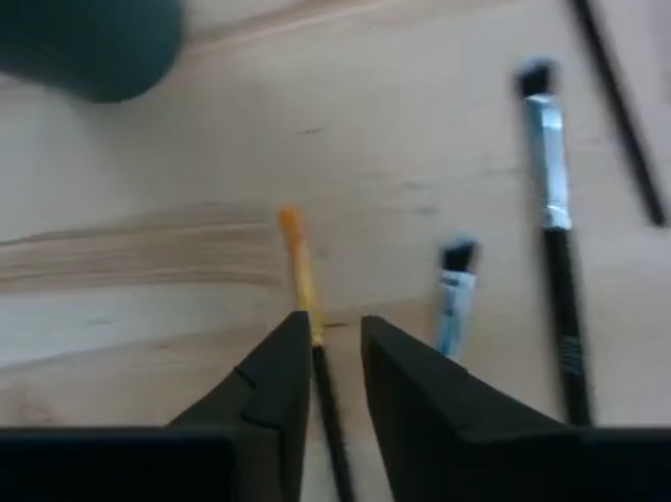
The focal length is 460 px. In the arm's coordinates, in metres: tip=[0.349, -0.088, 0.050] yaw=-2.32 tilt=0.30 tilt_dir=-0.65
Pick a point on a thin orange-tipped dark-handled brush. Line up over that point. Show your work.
Thin orange-tipped dark-handled brush: pixel (301, 283)
Where the gripper would land: (328, 304)
Error right in the picture ~ -0.009 m
Error up in the picture ~ 0.007 m
Picture right, in the arm's axes = (cos(yaw), sin(yaw)) = (cos(-2.32), sin(-2.32)) = (-0.681, -0.732)
Picture up, in the arm's axes = (-sin(yaw), cos(yaw)) = (0.732, -0.681)
Move = error right * picture right + error up * picture up = -0.009 * (-0.681, -0.732) + 0.007 * (0.732, -0.681) = (0.011, 0.002) m
Target = tip + move = (0.349, -0.088) + (0.011, 0.002) = (0.360, -0.086) m
Distance to move = sqrt(0.011**2 + 0.002**2) = 0.011 m
Already lined up (within 0.02 m)? 0.011 < 0.02, so yes
